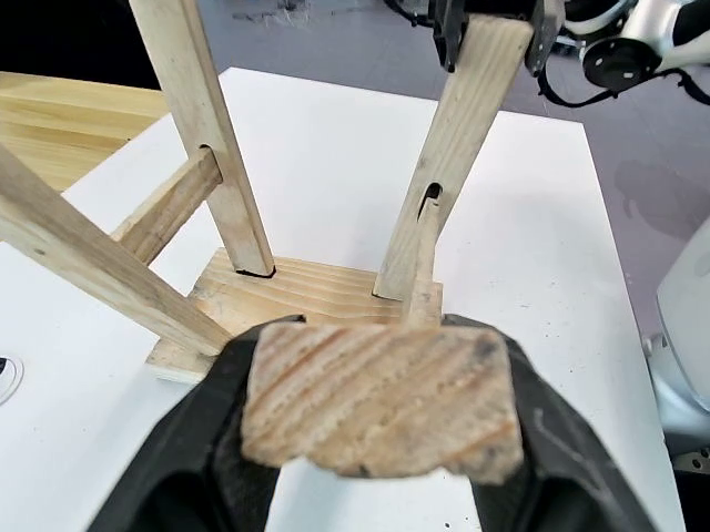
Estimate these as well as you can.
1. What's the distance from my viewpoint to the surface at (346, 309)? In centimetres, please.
31.1 cm
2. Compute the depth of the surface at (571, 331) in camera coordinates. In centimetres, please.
33.2 cm
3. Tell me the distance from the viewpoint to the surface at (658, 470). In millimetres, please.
262 mm
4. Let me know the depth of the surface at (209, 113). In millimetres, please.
205 mm
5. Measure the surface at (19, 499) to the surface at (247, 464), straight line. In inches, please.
11.7 in
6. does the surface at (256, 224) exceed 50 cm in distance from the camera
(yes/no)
No
